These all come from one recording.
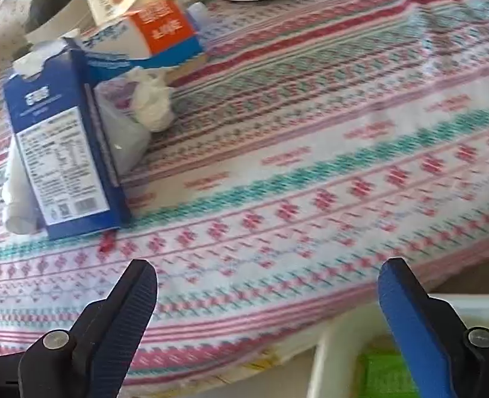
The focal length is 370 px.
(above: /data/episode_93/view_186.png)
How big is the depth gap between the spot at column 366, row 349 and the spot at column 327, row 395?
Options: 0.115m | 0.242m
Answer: 0.115m
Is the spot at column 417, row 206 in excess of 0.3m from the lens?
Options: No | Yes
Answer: No
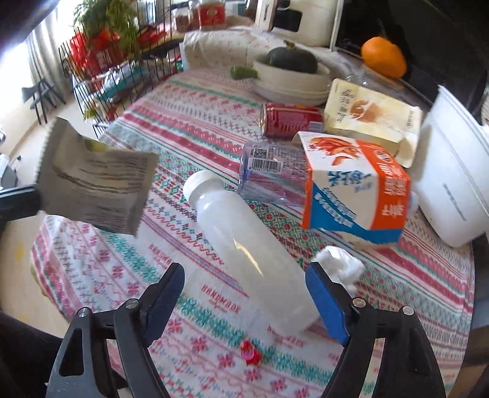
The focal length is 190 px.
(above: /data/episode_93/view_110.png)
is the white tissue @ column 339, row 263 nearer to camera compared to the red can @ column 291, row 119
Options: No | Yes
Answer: Yes
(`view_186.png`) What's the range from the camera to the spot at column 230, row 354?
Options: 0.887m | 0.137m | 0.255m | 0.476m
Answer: 0.255m
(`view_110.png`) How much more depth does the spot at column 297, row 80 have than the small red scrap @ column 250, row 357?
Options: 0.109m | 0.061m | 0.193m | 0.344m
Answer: 0.109m
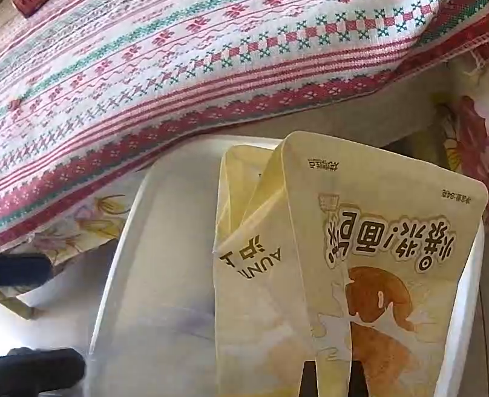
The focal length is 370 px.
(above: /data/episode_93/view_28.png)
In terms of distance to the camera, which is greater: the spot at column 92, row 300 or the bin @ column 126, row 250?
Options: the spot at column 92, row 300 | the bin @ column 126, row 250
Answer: the spot at column 92, row 300
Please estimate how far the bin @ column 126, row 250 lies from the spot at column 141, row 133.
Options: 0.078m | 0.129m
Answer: 0.078m
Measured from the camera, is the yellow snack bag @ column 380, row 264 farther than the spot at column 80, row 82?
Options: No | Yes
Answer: No
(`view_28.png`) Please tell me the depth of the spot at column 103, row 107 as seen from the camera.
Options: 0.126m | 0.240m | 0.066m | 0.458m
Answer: 0.240m
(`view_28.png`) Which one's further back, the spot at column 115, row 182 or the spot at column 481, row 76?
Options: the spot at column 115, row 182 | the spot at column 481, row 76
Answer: the spot at column 115, row 182
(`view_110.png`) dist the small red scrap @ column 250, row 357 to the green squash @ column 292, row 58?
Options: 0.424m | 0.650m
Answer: 0.424m
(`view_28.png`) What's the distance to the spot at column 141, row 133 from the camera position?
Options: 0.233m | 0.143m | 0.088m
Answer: 0.233m
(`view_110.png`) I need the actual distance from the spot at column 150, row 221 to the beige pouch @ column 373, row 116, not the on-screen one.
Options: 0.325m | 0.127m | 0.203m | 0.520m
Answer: 0.325m
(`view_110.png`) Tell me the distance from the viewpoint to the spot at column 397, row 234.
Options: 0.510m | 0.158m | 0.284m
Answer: 0.158m
